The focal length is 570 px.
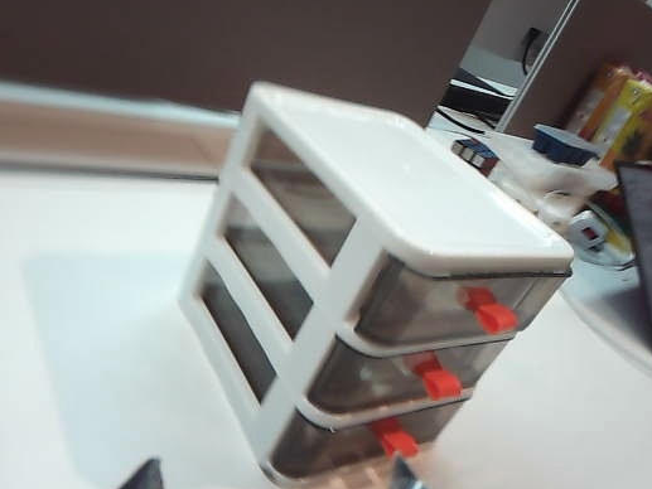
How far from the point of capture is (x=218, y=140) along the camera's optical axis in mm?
645

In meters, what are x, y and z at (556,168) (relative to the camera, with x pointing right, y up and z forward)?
(0.321, 0.106, 0.798)

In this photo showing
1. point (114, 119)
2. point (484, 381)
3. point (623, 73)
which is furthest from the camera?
point (623, 73)

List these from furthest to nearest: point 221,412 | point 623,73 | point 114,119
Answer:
point 623,73
point 114,119
point 221,412

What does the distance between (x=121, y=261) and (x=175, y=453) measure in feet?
0.520

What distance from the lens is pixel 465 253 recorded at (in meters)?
0.242

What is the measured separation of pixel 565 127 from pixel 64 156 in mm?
852

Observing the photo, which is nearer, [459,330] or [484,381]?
[459,330]

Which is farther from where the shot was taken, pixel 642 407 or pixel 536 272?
pixel 642 407

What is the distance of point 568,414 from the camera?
18.00 inches

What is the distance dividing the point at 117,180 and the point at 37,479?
0.288m

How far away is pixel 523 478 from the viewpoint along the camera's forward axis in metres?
0.374

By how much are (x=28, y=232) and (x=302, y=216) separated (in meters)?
0.206

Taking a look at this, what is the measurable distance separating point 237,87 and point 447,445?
43.7 cm

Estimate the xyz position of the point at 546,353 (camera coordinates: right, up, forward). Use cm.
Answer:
(20.2, -10.0, 52.3)

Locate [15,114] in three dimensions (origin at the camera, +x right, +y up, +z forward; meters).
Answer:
(-0.272, 0.115, 0.510)

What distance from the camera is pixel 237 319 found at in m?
0.346

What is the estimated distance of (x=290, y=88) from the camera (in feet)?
2.202

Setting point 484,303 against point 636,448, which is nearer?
point 484,303

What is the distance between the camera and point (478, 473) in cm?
36.1

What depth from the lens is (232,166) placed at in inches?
13.31

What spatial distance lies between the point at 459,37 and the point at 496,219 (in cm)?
55.0

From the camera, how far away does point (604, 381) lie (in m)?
0.524
